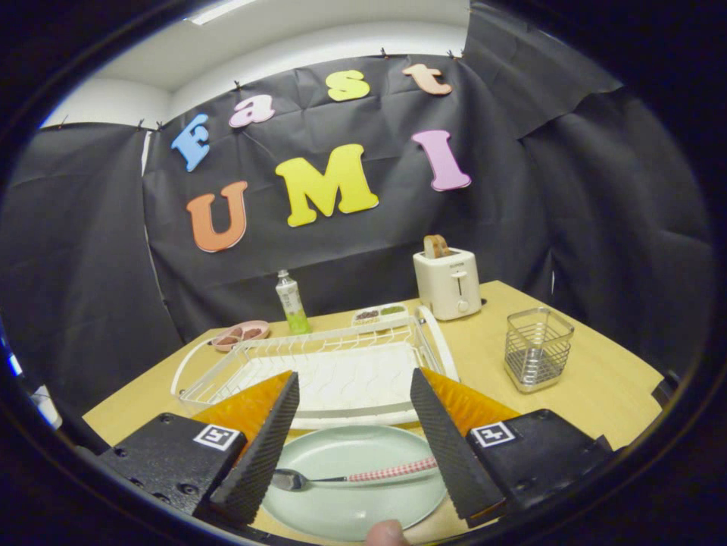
Query: What is the direct line distance between the basket located at x=538, y=347 and the spot at pixel x=181, y=239?
Result: approximately 48.5 inches
Query: What is the direct line distance between the dish rack located at x=319, y=372 and the spot at pixel x=209, y=300?
Result: approximately 29.2 inches
Query: What is the direct line distance between the spot at pixel x=458, y=195 and the spot at pixel x=332, y=405?
Result: approximately 34.4 inches
Query: What is the direct line distance between the spot at pixel x=459, y=199 and the spot at pixel x=372, y=348?
Result: approximately 27.8 inches
